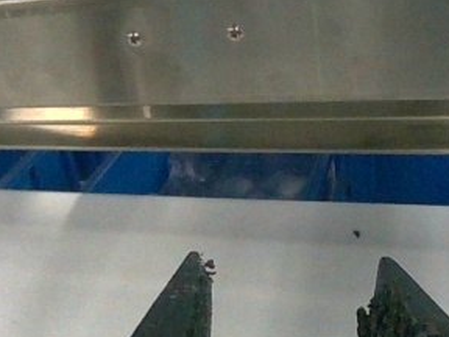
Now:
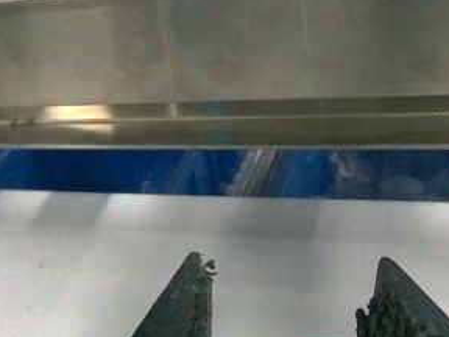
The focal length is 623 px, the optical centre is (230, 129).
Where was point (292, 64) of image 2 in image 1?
[277, 67]
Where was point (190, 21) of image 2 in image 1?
[177, 23]
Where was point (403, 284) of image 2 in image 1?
on the gripper
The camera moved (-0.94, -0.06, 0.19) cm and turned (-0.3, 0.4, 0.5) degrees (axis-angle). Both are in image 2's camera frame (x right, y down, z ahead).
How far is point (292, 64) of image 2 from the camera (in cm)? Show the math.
In image 1: (277, 67)
Lens distortion: small
Without the rotation = (277, 67) rotated by (0.3, -0.4, -0.5) degrees = (272, 63)
Disparity in x = 272 − 292 = -20 px
Pixels from centre = 272 − 230 = 42 px
Depth = (focal length × move right − pixels from centre × move ahead) ÷ disparity = (623 × (-0.94) − 42 × 0.19) ÷ (-20) = (-585.62 − 7.98) ÷ (-20) = -593.6 ÷ (-20) = 29.7 cm
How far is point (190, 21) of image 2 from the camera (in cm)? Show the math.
In image 1: (177, 23)
Lens distortion: small
Without the rotation = (177, 23) rotated by (0.3, -0.4, -0.5) degrees = (172, 20)
Disparity in x = 172 − 190 = -18 px
Pixels from centre = 172 − 230 = -58 px
Depth = (focal length × move right − pixels from centre × move ahead) ÷ disparity = (623 × (-0.94) − (-58) × 0.19) ÷ (-18) = (-585.62 − (-11.02)) ÷ (-18) = -574.6 ÷ (-18) = 31.9 cm
